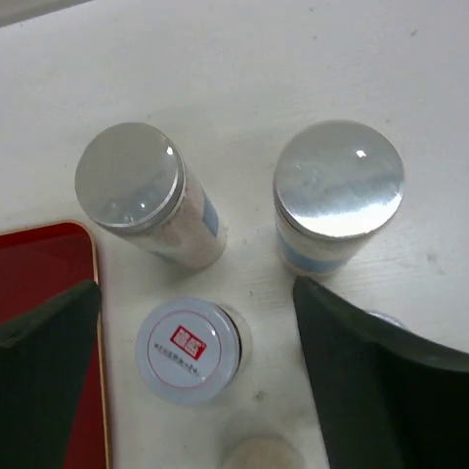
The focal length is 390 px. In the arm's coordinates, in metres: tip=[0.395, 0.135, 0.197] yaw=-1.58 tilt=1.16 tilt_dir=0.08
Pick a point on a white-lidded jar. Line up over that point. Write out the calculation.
White-lidded jar: pixel (194, 342)
Going straight down, the gripper lands at: (246, 319)
Error right in the picture ≈ -0.021 m
Error up in the picture ≈ -0.019 m
Picture right, in the arm's axes = (cos(yaw), sin(yaw)) = (cos(-1.58), sin(-1.58)) = (-0.009, -1.000)
Picture up, in the arm's axes = (-sin(yaw), cos(yaw)) = (1.000, -0.009)
Move = error right × picture right + error up × picture up = -0.021 × (-0.009, -1.000) + (-0.019) × (1.000, -0.009) = (-0.019, 0.021) m
New position = tip + move = (0.395, 0.135) + (-0.019, 0.021) = (0.376, 0.156) m
Distance to move = √((-0.019)² + 0.021²) = 0.028 m
Lined up to begin with (within 0.02 m)? 0.028 ≥ 0.02, so no
